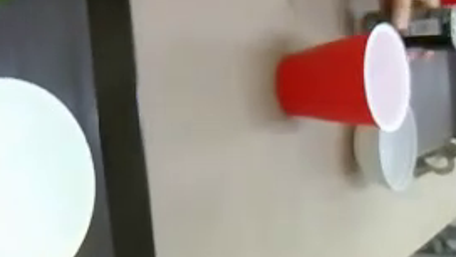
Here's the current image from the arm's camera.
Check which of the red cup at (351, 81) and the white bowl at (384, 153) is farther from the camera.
the white bowl
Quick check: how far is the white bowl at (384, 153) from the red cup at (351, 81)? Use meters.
0.23 m
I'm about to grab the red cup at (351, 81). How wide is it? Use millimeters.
79 mm
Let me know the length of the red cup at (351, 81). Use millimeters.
134 mm
